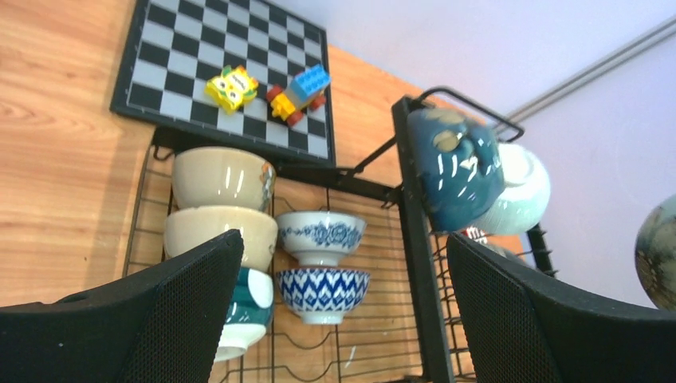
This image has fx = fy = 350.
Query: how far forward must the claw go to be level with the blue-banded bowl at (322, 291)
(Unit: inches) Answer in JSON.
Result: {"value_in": 2.9}
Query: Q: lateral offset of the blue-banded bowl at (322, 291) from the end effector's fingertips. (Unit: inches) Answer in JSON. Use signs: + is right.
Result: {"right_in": -0.9}
